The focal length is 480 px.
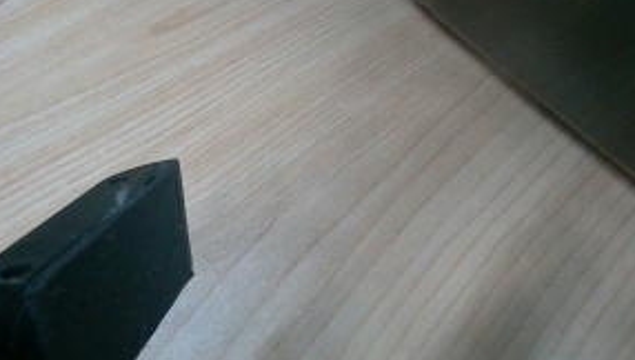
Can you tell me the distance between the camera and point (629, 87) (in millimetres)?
118

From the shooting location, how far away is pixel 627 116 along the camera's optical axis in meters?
0.124

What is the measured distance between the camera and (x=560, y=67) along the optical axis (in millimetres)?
135

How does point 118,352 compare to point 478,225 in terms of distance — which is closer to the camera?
point 118,352

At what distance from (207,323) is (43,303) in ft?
0.244

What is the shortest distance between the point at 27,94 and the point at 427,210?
0.141 metres

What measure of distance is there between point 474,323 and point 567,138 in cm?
7.0

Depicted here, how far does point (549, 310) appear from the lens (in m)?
0.124

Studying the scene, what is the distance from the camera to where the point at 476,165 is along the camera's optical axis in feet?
0.484

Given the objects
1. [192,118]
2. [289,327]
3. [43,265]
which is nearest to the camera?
[43,265]

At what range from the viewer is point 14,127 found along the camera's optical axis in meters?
0.169

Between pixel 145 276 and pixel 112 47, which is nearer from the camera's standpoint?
pixel 145 276

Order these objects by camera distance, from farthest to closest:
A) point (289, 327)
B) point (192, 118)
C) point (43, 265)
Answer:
point (192, 118) > point (289, 327) > point (43, 265)

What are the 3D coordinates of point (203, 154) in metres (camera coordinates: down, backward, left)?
(-0.008, -0.158, 0.036)

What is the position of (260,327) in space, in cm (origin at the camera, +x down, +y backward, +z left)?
(3.8, -13.0, 1.4)

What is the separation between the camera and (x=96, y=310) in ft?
0.233

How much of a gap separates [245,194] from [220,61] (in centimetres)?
5.6

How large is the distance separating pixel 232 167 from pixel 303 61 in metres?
0.049

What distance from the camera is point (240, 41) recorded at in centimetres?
18.2

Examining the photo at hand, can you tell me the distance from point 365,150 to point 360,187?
0.014 m

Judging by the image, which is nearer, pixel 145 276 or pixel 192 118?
pixel 145 276

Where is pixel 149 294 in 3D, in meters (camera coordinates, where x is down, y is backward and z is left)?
(0.019, -0.084, 0.027)

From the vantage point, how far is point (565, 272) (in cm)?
12.8
